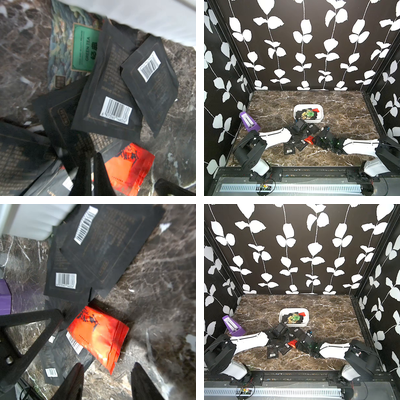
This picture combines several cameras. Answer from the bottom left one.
Hey, is the hand aimed at the red bag at (99, 336) to within about 2 cm?
Yes.
Forward distance along the tool axis, fingertips to the red bag at (99, 336) in centimeters?
2.7 cm.
